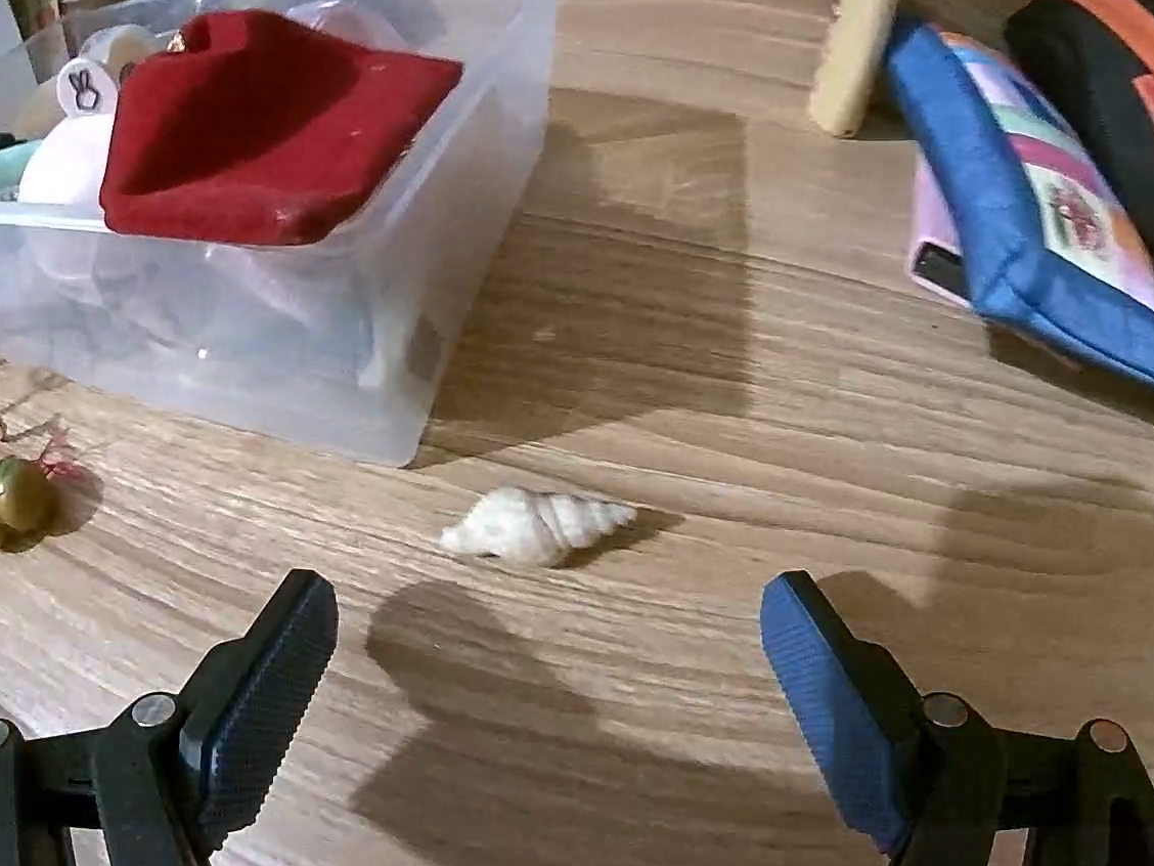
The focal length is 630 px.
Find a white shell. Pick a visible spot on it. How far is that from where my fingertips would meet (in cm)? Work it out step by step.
Where the fingertips would meet: pixel (552, 592), depth: about 12.9 cm
White shell: pixel (541, 526), depth: about 12.6 cm
Ahead = object depth - fingertip depth = 12.6 - 12.9 = -0.3 cm
Right of the fingertips: about -0.2 cm
Down from the fingertips: about -1.5 cm
Total distance = sqrt(ahead^2 + right^2 + down^2) = sqrt((-0.3)^2 + (-0.2)^2 + (-1.5)^2) = 1.5 cm
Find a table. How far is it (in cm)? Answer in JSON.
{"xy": [761, 373], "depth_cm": 16.9}
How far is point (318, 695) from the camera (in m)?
0.116
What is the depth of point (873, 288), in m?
0.193
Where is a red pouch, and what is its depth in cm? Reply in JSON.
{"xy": [270, 137], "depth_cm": 9.7}
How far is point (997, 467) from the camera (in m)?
0.151
